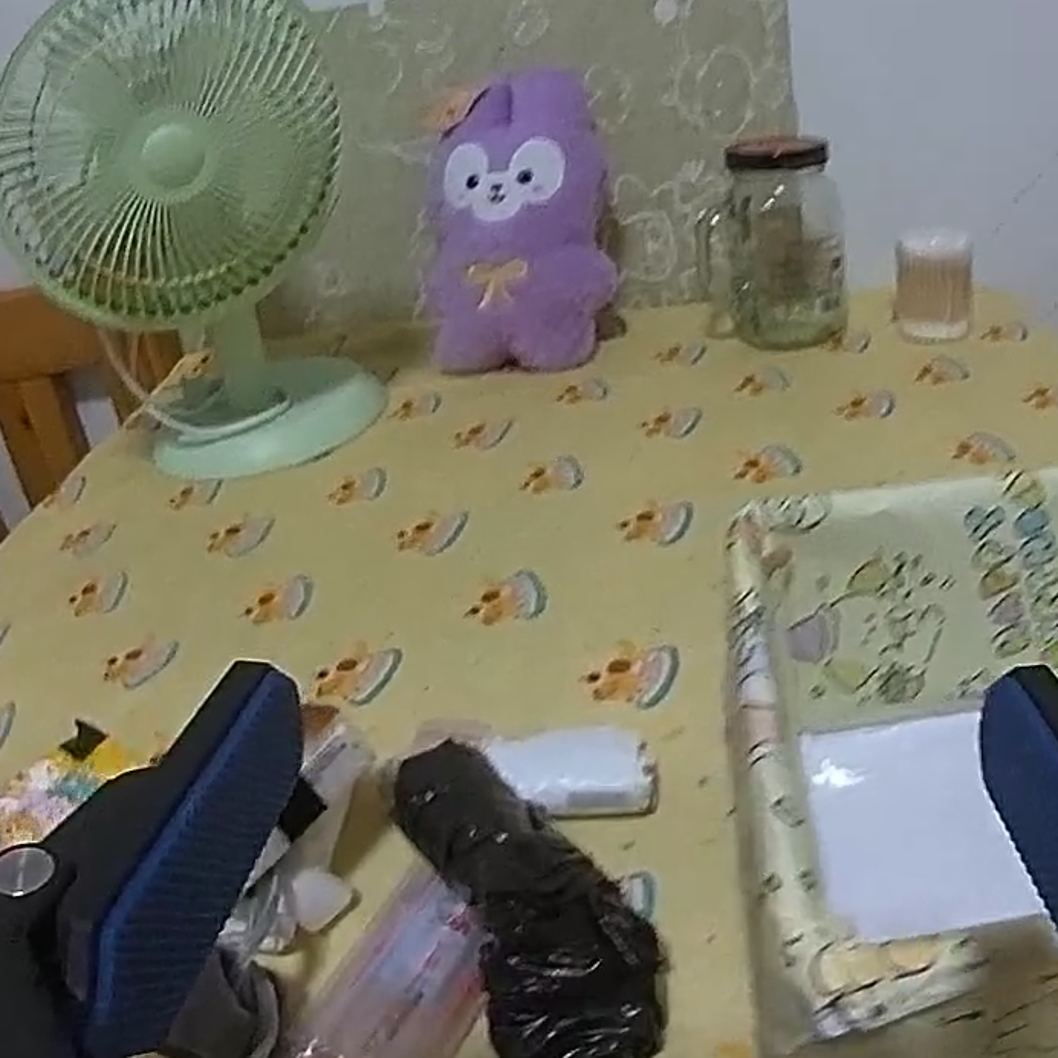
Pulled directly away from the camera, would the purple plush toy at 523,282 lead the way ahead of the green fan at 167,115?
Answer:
yes
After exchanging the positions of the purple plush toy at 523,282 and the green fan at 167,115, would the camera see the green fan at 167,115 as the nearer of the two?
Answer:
no
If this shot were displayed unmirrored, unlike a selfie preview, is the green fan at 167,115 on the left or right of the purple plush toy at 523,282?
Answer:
left
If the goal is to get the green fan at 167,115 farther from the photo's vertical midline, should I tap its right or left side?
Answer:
right
